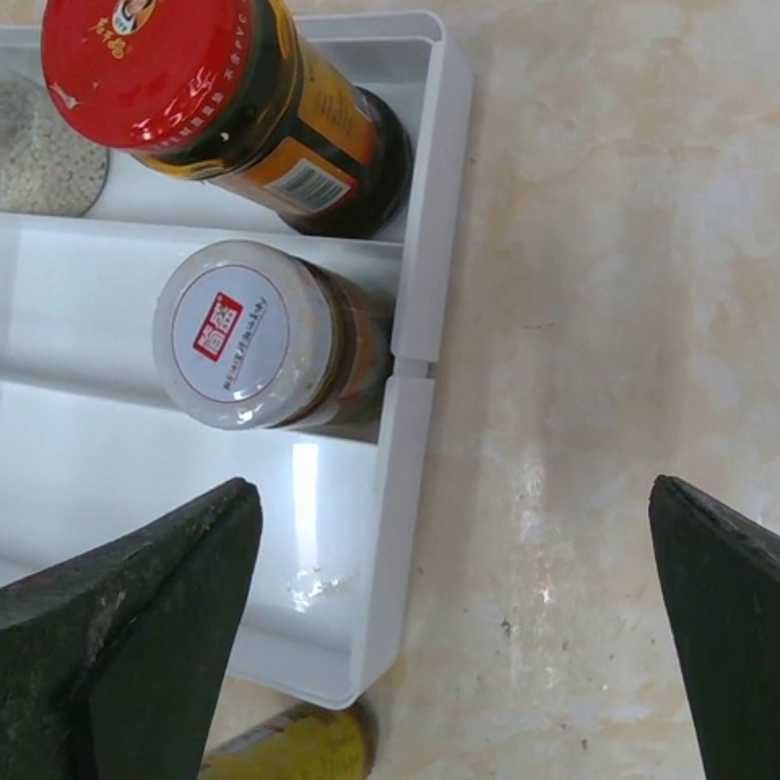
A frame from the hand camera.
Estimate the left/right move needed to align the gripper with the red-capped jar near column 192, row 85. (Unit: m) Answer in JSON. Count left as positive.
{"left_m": 0.070}
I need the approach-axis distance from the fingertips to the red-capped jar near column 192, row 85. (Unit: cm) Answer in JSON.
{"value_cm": 10.0}
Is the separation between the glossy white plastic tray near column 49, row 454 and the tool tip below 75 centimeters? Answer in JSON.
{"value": true}
